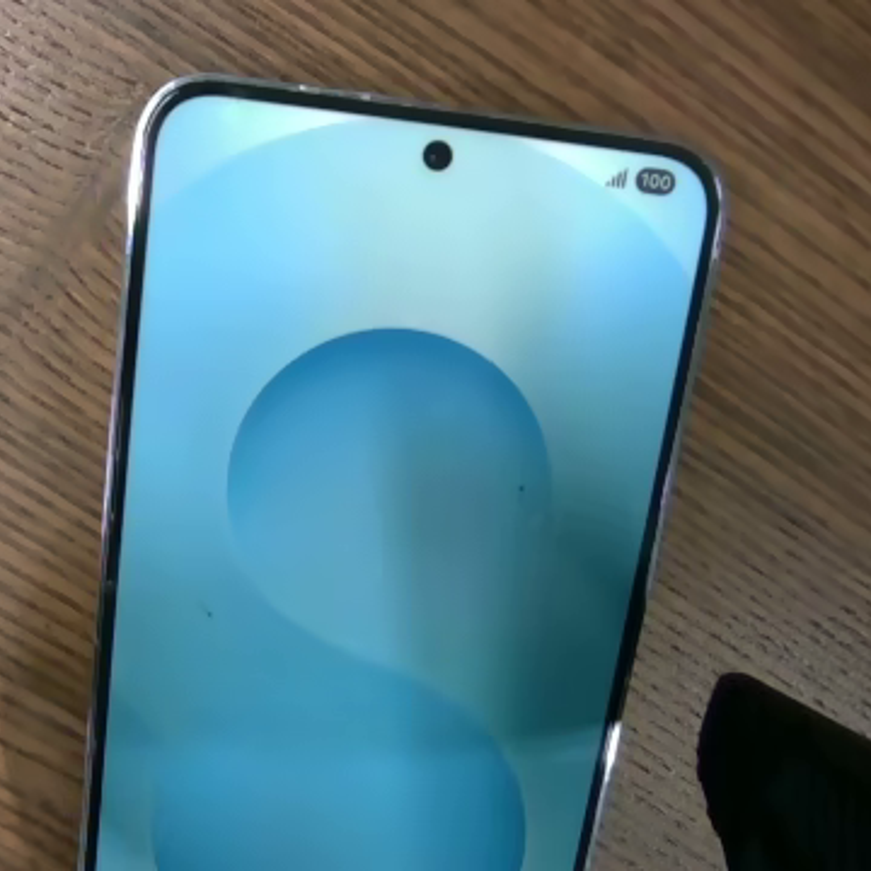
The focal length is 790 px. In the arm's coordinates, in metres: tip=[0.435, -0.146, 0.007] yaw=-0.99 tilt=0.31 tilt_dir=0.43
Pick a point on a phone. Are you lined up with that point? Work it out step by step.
Phone: at (383, 485)
Spot straight below the gripper: (324, 678)
Gap right in the picture ≈ 0.008 m
Gap up in the picture ≈ 0.026 m
Picture right, in the arm's axes = (cos(yaw), sin(yaw)) = (cos(-0.99), sin(-0.99)) = (0.549, -0.836)
Picture up, in the arm's axes = (-sin(yaw), cos(yaw)) = (0.836, 0.549)
Move = gap right × picture right + gap up × picture up = 0.008 × (0.549, -0.836) + 0.026 × (0.836, 0.549) = (0.026, 0.008) m
New position = tip + move = (0.435, -0.146) + (0.026, 0.008) = (0.461, -0.138) m
Distance to move = √(0.026² + 0.008²) = 0.027 m
Lined up (within 0.02 m)? 0.027 ≥ 0.02, so no
